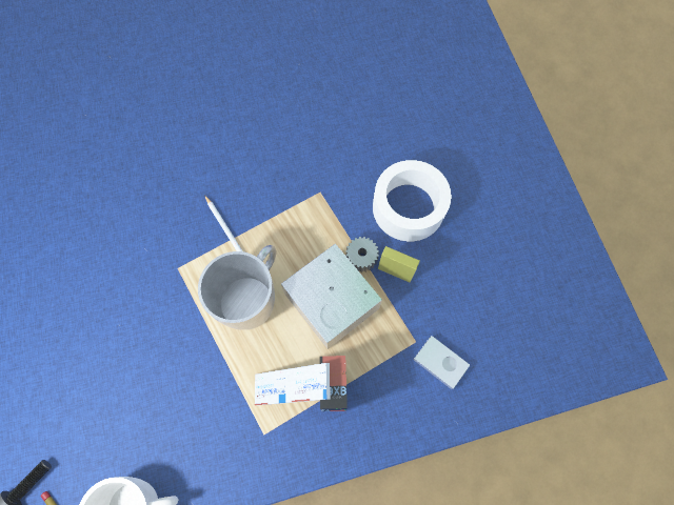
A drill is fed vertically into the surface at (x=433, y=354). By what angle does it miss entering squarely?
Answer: 0 degrees
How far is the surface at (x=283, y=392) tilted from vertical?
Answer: 42 degrees
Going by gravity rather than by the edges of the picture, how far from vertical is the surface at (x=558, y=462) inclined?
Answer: 90 degrees
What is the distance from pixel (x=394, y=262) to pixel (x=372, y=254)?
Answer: 1.9 in
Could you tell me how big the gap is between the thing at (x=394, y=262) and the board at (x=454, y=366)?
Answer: 3.2 in
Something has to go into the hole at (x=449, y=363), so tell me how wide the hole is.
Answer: 0.8 in
